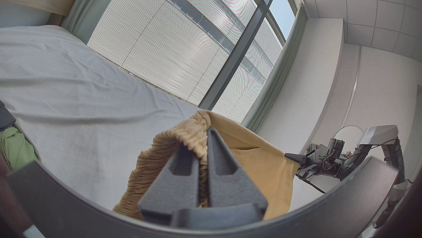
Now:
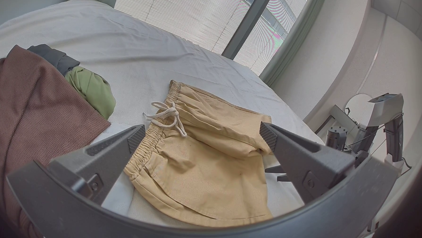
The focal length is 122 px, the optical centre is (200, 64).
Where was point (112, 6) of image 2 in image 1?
[84, 43]
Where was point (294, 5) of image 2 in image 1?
[270, 53]
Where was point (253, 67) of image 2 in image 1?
[233, 116]
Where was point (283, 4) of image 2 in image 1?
[260, 53]
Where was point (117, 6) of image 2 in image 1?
[91, 44]
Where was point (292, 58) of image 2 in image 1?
[273, 104]
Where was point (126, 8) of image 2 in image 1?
[101, 46]
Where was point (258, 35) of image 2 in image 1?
[237, 83]
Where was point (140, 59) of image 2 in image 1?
[93, 121]
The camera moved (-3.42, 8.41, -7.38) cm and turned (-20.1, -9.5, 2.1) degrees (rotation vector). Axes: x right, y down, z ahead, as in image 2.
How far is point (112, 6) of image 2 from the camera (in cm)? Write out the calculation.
Match in image 1: (84, 43)
Lens distortion: too large to triangulate
Depth ≈ 82.7 cm
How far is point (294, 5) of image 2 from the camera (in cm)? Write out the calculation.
Match in image 1: (270, 53)
Lens distortion: too large to triangulate
Depth ≈ 146.8 cm
